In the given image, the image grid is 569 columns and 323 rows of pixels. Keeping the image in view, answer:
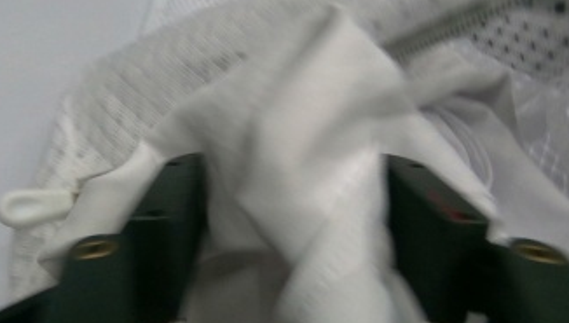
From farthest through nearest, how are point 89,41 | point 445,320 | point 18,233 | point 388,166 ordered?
point 89,41, point 18,233, point 388,166, point 445,320

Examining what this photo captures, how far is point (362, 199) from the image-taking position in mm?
94

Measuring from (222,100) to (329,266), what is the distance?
6.0 cm

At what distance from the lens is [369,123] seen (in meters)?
0.117

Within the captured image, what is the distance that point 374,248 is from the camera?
0.294 ft

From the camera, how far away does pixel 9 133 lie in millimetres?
166

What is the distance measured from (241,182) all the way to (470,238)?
0.052m

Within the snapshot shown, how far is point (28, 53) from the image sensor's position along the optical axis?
21.0 cm

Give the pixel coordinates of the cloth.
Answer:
(294, 131)

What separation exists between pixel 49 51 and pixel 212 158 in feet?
0.557

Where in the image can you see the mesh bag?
[554, 88]

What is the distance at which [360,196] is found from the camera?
9.5cm

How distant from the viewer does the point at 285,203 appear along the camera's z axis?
0.088 metres

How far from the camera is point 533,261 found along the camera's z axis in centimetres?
6.8

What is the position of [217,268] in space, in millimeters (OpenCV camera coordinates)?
(-19, 29, 102)

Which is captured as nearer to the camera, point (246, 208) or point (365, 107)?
point (246, 208)

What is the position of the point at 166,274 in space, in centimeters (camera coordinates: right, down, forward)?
(-2.3, 2.2, 7.2)

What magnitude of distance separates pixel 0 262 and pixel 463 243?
0.144 metres

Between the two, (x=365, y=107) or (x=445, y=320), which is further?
(x=365, y=107)
